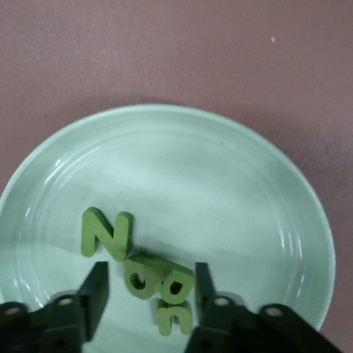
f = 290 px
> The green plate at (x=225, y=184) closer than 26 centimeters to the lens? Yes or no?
Yes.
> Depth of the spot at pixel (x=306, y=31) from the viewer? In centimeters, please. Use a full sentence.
From where the picture was taken, the spot at pixel (x=306, y=31) is about 15.5 centimeters away.
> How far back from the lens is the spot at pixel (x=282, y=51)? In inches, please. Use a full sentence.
From where the picture was taken, the spot at pixel (x=282, y=51) is about 6.2 inches away.
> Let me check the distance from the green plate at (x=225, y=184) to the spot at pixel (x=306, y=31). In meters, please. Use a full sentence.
The distance from the green plate at (x=225, y=184) to the spot at pixel (x=306, y=31) is 0.094 meters.
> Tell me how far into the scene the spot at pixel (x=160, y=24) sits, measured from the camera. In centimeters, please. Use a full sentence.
The distance between the lens and the spot at pixel (x=160, y=24) is 15.6 centimeters.
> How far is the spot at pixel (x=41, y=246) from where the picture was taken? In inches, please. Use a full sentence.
From the viewpoint of this photo, the spot at pixel (x=41, y=246) is 7.0 inches away.
